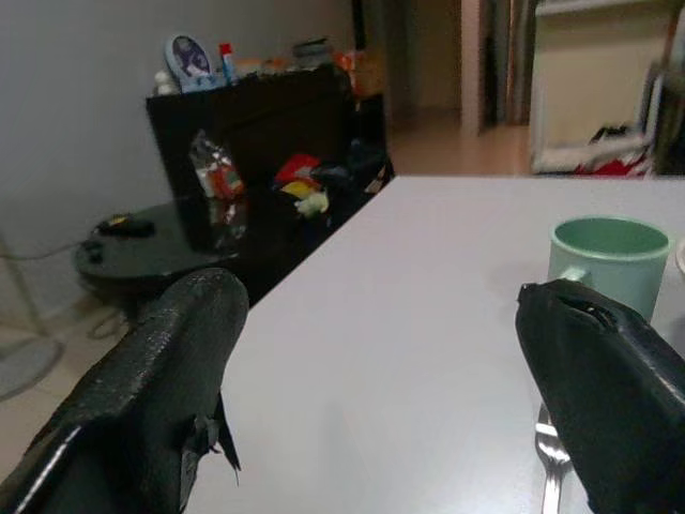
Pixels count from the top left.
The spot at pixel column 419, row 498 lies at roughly 10 inches from the camera.
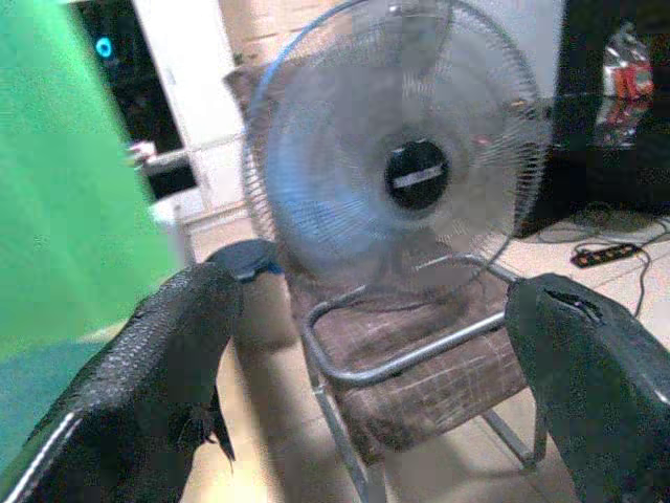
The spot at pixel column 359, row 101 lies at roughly 21 inches from the camera.
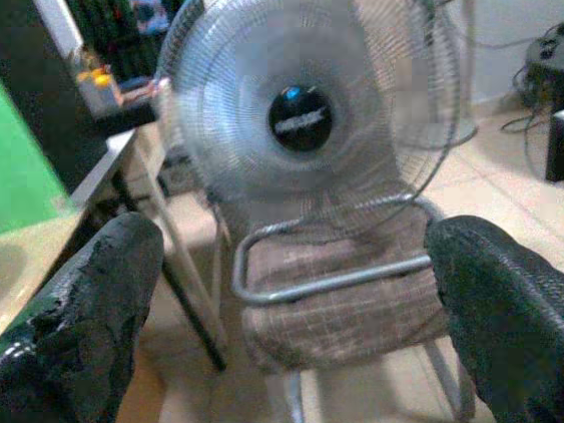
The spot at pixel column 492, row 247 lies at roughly 3 inches from the camera.
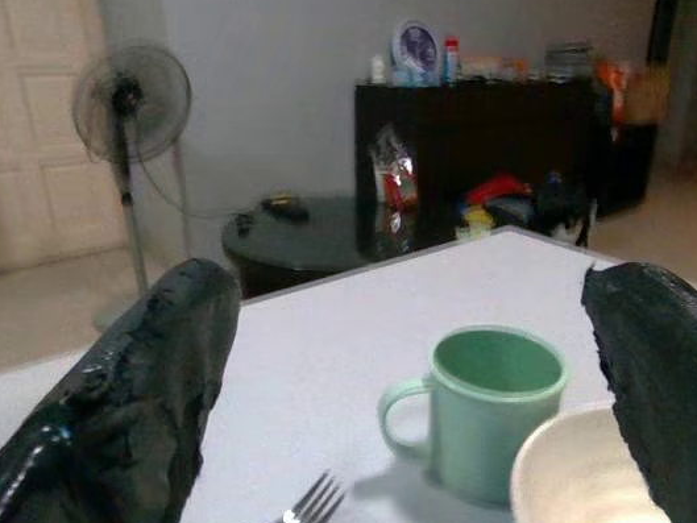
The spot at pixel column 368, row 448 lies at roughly 14 inches from the camera.
